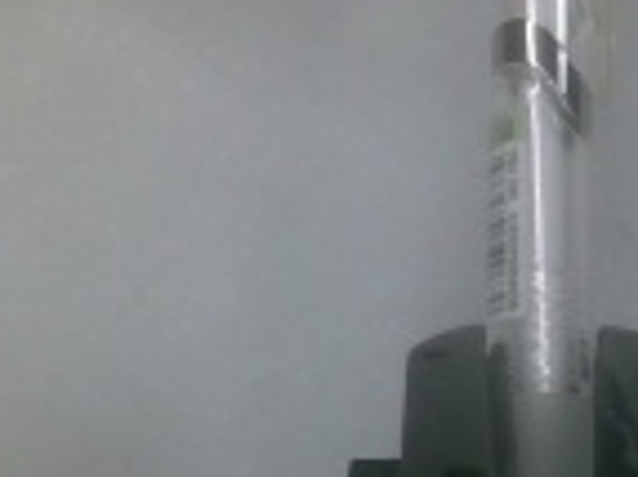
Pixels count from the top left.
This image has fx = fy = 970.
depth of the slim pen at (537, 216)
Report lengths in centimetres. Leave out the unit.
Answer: 8.7
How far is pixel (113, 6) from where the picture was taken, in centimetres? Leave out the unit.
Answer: 16.5
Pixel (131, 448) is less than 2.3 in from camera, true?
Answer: No.
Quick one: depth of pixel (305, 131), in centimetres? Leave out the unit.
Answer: 15.1
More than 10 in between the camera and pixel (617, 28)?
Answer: No.
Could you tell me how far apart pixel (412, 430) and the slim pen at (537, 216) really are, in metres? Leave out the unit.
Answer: 0.023
